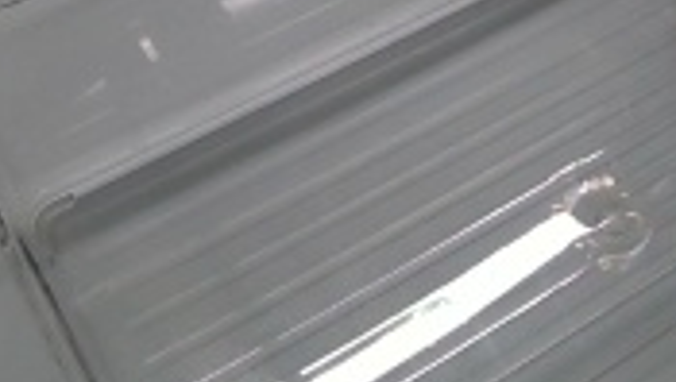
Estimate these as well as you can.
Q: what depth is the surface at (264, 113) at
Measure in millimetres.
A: 226 millimeters.
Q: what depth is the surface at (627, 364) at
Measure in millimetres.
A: 206 millimeters.
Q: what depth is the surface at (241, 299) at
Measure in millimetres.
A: 202 millimeters.
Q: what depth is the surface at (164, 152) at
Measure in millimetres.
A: 217 millimeters.
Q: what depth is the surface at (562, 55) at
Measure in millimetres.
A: 245 millimeters.
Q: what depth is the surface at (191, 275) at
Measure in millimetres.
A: 203 millimeters.
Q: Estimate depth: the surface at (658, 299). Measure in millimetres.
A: 214 millimeters.
